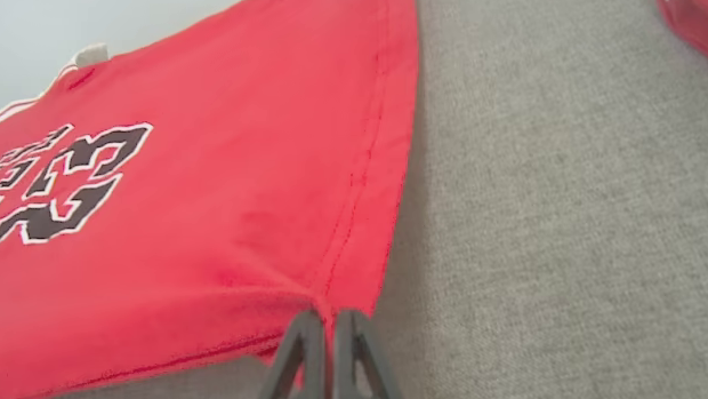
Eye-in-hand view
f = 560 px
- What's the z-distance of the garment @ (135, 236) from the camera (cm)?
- 19.7 cm
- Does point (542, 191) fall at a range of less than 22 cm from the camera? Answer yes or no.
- yes
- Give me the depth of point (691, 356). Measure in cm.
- 12.6 cm
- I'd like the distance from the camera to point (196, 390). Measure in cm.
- 17.4 cm
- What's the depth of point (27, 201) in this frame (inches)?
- 10.3 in
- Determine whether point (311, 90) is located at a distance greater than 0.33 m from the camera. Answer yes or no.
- no
